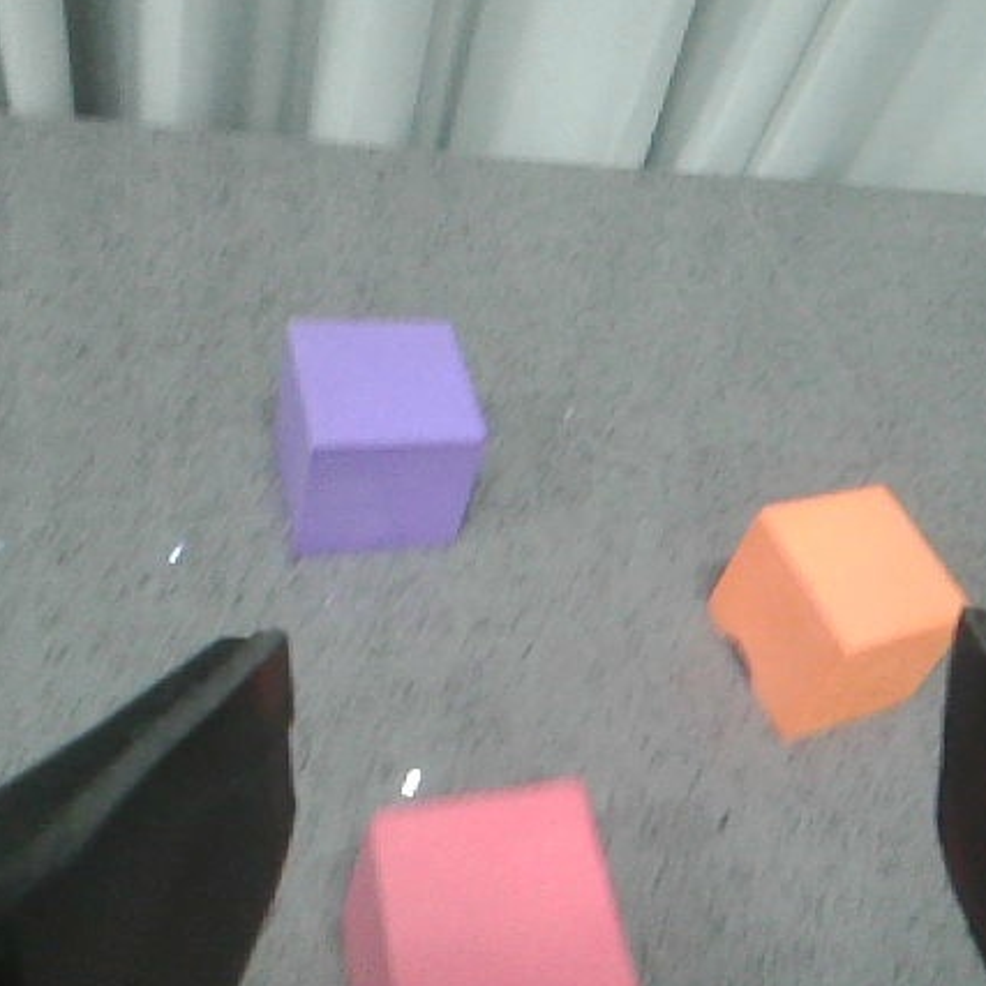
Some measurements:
Prompt: How wide must the gripper open to fit around the orange cube located at (837, 601)? Round it.
Response: I'd estimate 0.08 m.

Prompt: what depth is the purple cube located at (379, 428) at
Round it.
Response: Roughly 0.39 m from the viewpoint.

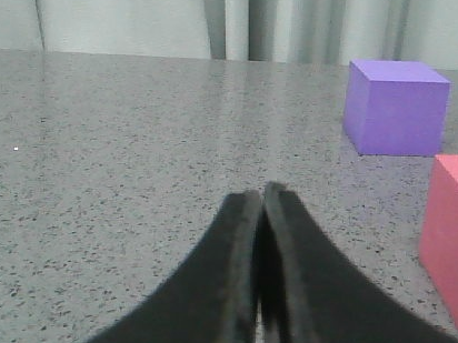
Prompt: How wide must the gripper open to fit around the purple cube located at (396, 98)? Round it.
Response: I'd estimate 0.08 m.

Prompt: what depth is the purple cube located at (396, 98) at
Round it.
Response: Roughly 0.40 m from the viewpoint.

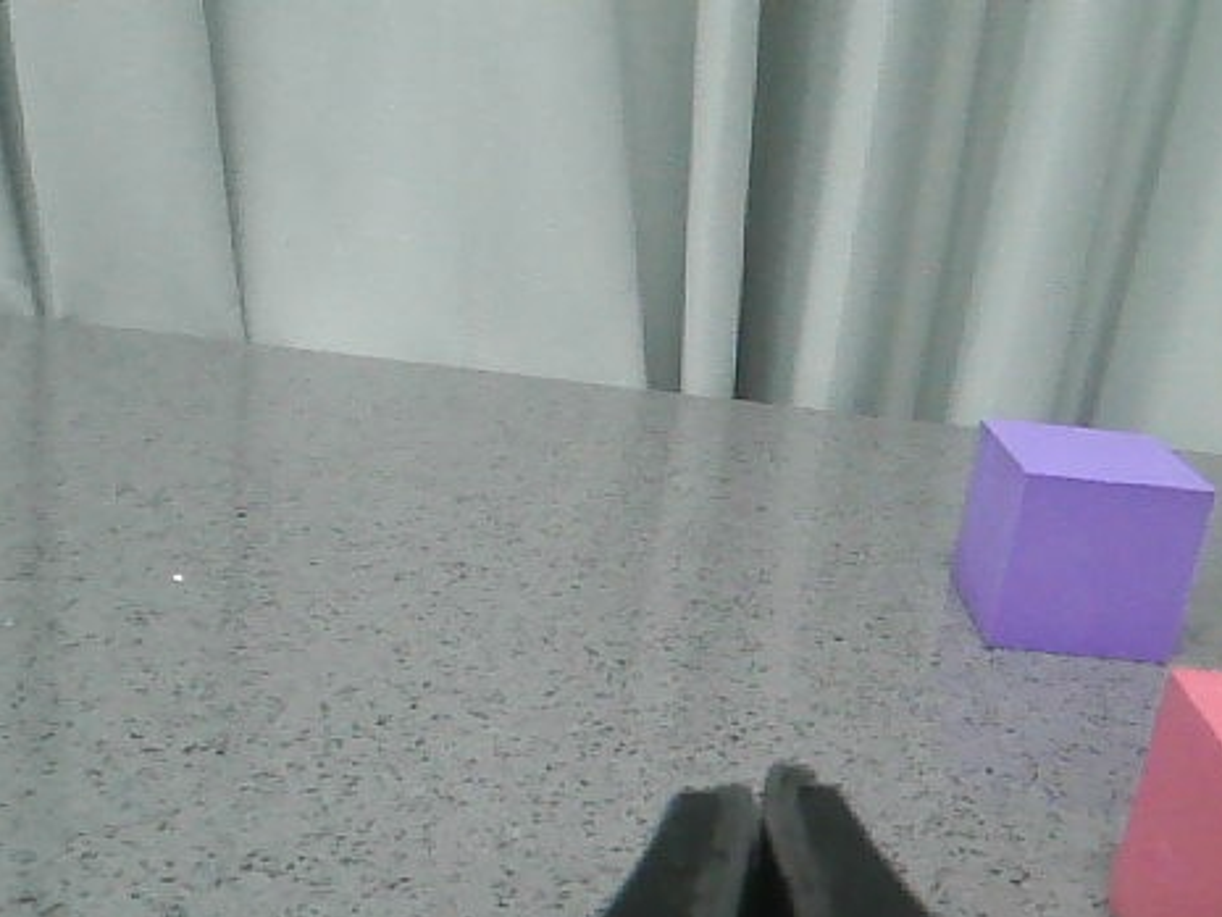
Prompt: what depth is the purple cube located at (1086, 518) at
Round it.
Response: Roughly 0.40 m from the viewpoint.

